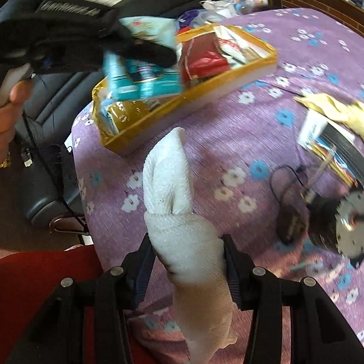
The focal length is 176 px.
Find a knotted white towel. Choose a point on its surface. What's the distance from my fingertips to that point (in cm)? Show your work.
Where the fingertips would meet: at (189, 240), depth ≈ 12.9 cm
Knotted white towel: at (178, 215), depth ≈ 10.3 cm
Forward = object depth − fingertip depth = 10.3 − 12.9 = -2.6 cm
Right of the fingertips ≈ -0.7 cm
Down from the fingertips ≈ -2.3 cm
Total distance = √(forward² + right² + down²) = √((-2.6)² + (-0.7)² + (-2.3)²) = 3.5 cm
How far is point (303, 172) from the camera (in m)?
0.168
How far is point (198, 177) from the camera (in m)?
0.207
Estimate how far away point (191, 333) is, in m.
0.092
